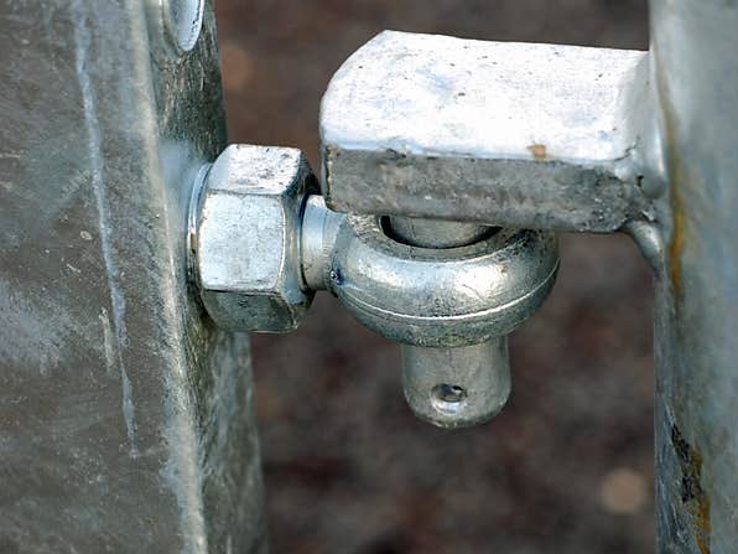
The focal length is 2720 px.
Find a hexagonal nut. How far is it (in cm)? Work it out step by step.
Position in the image: (253, 239)
Endpoints: (250, 331), (258, 145)
Apparent span = sqrt((258 - 250)^2 + (331 - 145)^2) = 186 px
Real span ≈ 3.3 cm
Distance from the camera = focal length * real span / apparent span = 2720 * 3.3 / 186 = 48.3 cm
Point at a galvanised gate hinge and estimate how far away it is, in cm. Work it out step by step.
Position in the image: (435, 202)
Endpoints: (201, 291), (654, 117)
Apparent span = sqrt((654 - 201)^2 + (291 - 117)^2) = 485 px
Real span ≈ 8.4 cm
Distance from the camera = focal length * real span / apparent span = 2720 * 8.4 / 485 = 47.1 cm
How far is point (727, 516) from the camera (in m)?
0.463
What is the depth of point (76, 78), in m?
0.464
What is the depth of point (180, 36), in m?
0.477
